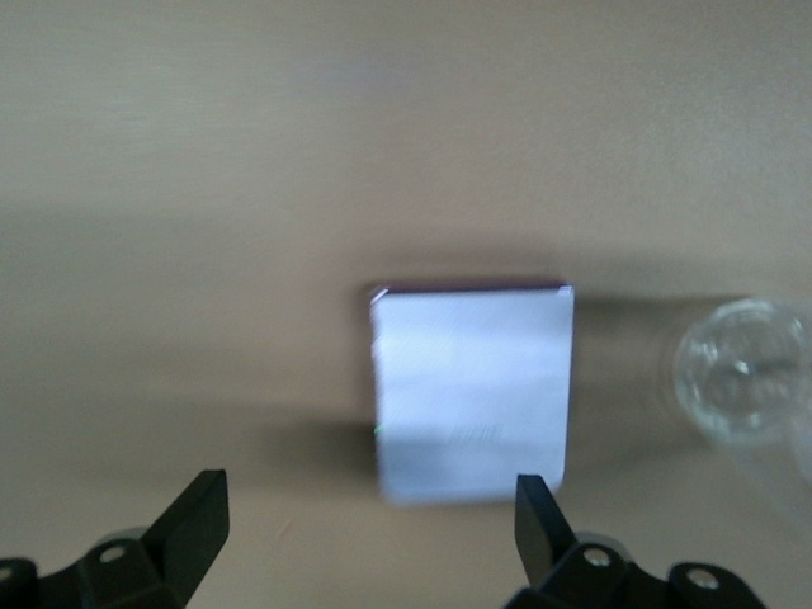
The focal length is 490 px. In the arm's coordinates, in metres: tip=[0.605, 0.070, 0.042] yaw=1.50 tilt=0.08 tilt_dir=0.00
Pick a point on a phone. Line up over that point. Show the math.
Phone: at (471, 392)
Where the gripper would land: (380, 444)
Error right in the picture ≈ 0.036 m
Error up in the picture ≈ 0.022 m
Picture right, in the arm's axes = (cos(yaw), sin(yaw)) = (cos(1.50), sin(1.50)) = (0.071, 0.997)
Picture up, in the arm's axes = (-sin(yaw), cos(yaw)) = (-0.997, 0.071)
Move = error right × picture right + error up × picture up = 0.036 × (0.071, 0.997) + 0.022 × (-0.997, 0.071) = (-0.019, 0.037) m
Target = tip + move = (0.605, 0.070) + (-0.019, 0.037) = (0.586, 0.107) m
Distance to move = √((-0.019)² + 0.037²) = 0.042 m
Already lined up (within 0.02 m)? 0.042 ≥ 0.02, so no
